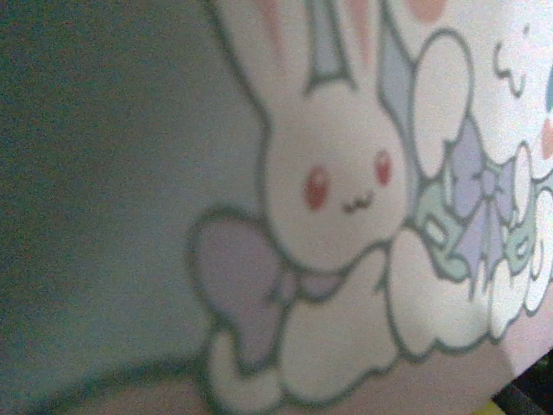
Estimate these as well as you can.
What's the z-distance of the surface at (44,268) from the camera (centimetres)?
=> 4.9 centimetres.
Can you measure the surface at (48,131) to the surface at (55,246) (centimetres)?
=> 1.7 centimetres.
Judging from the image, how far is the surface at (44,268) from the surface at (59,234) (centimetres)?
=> 0.5 centimetres.
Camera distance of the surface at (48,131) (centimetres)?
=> 4.7 centimetres.
